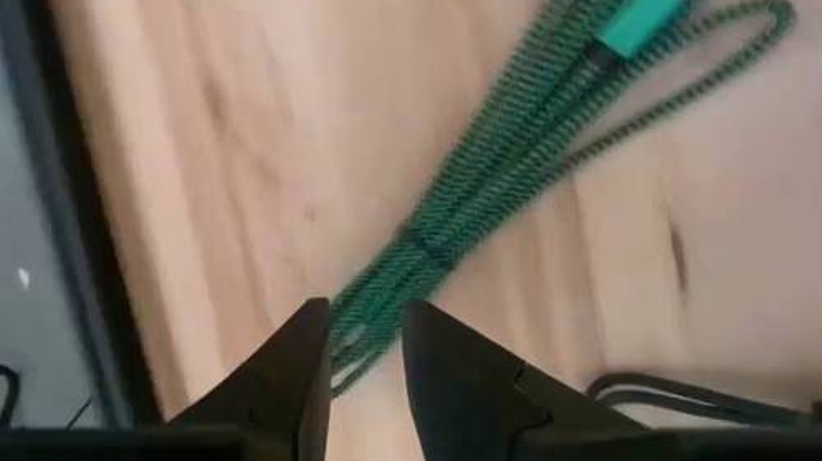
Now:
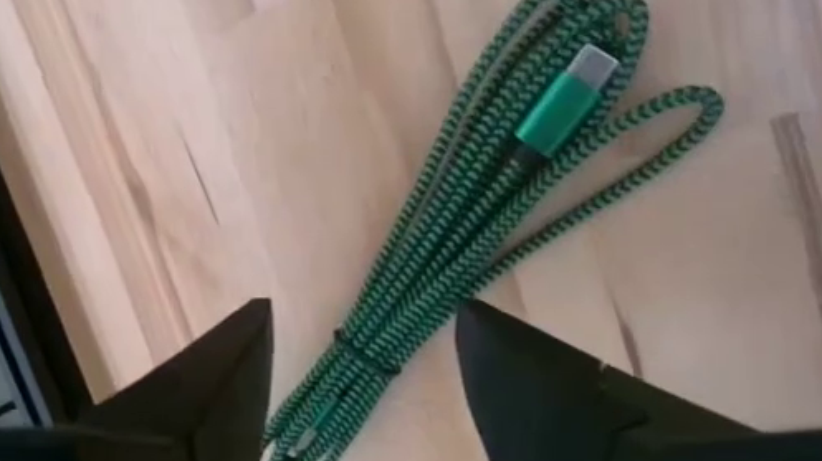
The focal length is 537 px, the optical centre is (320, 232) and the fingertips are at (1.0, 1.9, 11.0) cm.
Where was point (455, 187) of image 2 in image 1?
[534, 87]
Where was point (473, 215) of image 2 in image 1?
[547, 114]
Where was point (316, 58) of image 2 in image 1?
out of view
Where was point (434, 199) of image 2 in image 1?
[512, 98]
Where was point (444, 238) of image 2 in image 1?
[517, 136]
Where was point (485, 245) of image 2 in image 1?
[554, 144]
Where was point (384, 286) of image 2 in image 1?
[454, 180]
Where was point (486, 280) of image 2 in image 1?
[550, 179]
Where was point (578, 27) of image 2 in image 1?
out of view
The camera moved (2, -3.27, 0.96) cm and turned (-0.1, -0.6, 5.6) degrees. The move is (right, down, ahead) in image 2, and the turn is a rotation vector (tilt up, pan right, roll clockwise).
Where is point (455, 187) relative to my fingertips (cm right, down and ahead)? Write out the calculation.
Match in image 1: (534, 87)
Lens distortion: small
With the camera's turn undone = (534, 87) rotated by (0.1, 0.6, -5.6) degrees = (525, 65)
Disparity in y = 65 - 187 = -122 px
Pixels from centre = 65 - 232 = -167 px
Depth = (focal length · move down - pixels from centre · move ahead) / disparity = (537 · (-3.27) - (-167) · 0.96) / (-122) = (-1755.99 - (-160.32)) / (-122) = -1595.67 / (-122) = 13.1 cm
Right of the camera = (x - centre x) · depth / focal length = (455 - 320) · 13.1 / 537 = 3.3 cm
Down from the camera = (y - centre y) · depth / focal length = (187 - 232) · 13.1 / 537 = -1.1 cm
From the fingertips = (right, down, depth) - fingertips = (3.3, -1.1, 13.1) - (1.0, 1.9, 11.0) = (2.3, -3.0, 2.1) cm
Between the fingers? no
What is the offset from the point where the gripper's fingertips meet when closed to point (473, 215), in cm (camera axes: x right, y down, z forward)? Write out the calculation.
Match in image 1: (547, 114)
Lens distortion: small
With the camera's turn undone = (547, 114) rotated by (0.1, 0.6, -5.6) degrees = (541, 91)
Disparity in y = 91 - 215 = -124 px
Pixels from centre = 91 - 232 = -141 px
Depth = (focal length · move down - pixels from centre · move ahead) / disparity = (537 · (-3.27) - (-141) · 0.96) / (-124) = (-1755.99 - (-135.36)) / (-124) = -1620.63 / (-124) = 13.1 cm
Right of the camera = (x - centre x) · depth / focal length = (473 - 320) · 13.1 / 537 = 3.7 cm
Down from the camera = (y - centre y) · depth / focal length = (215 - 232) · 13.1 / 537 = -0.4 cm
From the fingertips = (right, down, depth) - fingertips = (3.7, -0.4, 13.1) - (1.0, 1.9, 11.0) = (2.7, -2.3, 2.1) cm
Between the fingers? no
